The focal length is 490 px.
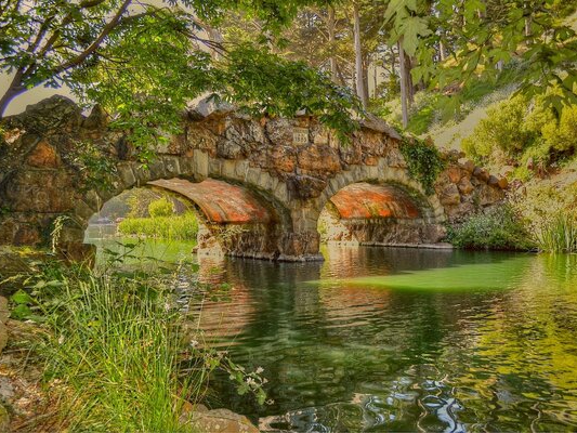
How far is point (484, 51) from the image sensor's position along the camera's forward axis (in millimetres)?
2325

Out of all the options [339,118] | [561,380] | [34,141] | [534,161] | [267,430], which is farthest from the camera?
[534,161]

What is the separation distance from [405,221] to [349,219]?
10.8 ft

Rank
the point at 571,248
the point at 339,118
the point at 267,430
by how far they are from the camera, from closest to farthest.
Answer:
the point at 267,430, the point at 339,118, the point at 571,248

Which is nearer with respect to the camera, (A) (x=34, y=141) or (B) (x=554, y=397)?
(B) (x=554, y=397)

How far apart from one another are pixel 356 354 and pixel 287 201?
863 centimetres

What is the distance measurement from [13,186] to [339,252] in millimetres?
10427

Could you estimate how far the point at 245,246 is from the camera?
15.6 m

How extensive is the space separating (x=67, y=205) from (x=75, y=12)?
5200mm

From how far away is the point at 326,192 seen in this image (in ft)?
44.1

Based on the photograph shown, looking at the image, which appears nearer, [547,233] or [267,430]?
[267,430]

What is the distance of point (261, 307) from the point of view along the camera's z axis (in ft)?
22.8

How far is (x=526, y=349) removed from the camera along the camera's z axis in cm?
437

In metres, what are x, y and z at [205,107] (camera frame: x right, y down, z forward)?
(-1.89, -2.47, 11.06)

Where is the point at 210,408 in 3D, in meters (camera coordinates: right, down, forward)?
(-0.52, 1.27, 3.23)

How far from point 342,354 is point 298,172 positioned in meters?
8.81

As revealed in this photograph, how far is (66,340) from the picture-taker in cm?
276

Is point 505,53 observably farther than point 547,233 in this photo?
No

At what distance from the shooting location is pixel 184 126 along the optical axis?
427 inches

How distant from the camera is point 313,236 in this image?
1329 cm

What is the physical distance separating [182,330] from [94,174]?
5858 mm

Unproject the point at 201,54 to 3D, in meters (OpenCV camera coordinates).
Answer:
(-1.00, -1.86, 5.61)

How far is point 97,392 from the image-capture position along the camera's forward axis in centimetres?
245
